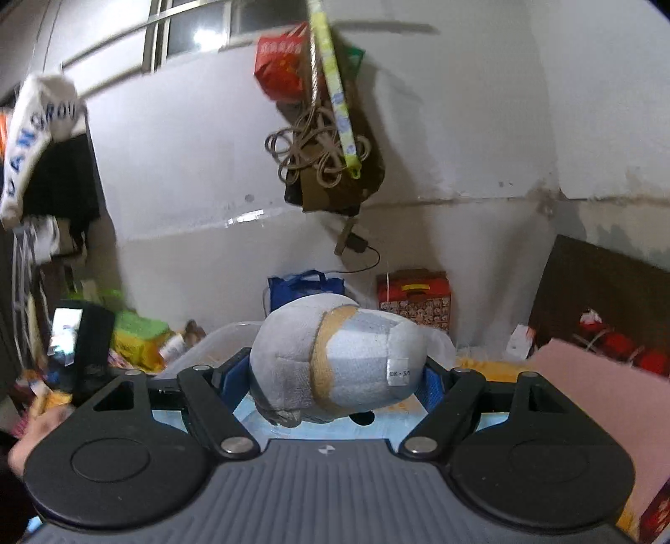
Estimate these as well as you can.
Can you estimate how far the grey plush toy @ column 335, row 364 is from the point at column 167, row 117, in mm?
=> Approximately 1195 millimeters.
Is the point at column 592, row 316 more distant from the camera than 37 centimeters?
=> yep
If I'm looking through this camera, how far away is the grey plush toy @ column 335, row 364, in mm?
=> I'd estimate 108 millimeters.
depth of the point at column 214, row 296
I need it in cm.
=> Maybe 110.0 centimeters.
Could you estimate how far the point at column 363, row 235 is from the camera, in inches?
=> Estimated at 39.9 inches.
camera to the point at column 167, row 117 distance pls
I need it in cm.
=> 92.4 centimeters or so.
